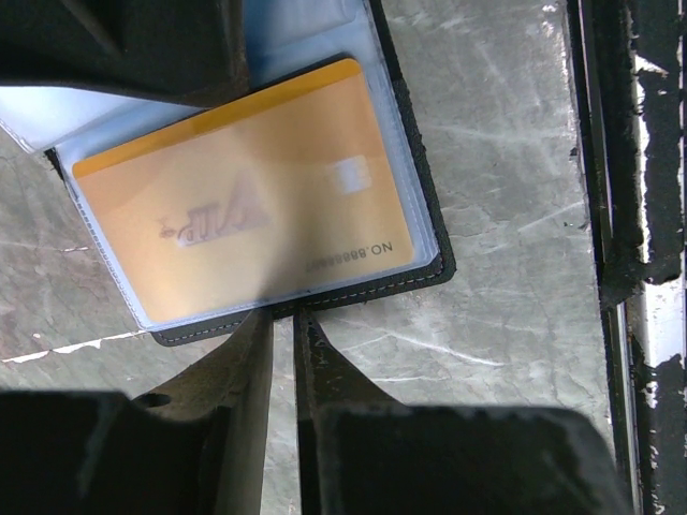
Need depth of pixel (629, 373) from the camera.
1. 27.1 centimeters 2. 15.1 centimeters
2.
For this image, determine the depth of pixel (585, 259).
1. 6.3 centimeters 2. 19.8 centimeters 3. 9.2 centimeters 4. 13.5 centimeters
4.
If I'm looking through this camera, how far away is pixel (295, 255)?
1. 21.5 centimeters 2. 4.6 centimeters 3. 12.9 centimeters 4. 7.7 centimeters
3.
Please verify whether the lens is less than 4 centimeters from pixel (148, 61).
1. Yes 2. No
2.
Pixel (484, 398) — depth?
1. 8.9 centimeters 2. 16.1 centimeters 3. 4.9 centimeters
2.
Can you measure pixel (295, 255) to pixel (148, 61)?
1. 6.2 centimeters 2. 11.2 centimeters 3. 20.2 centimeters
1.
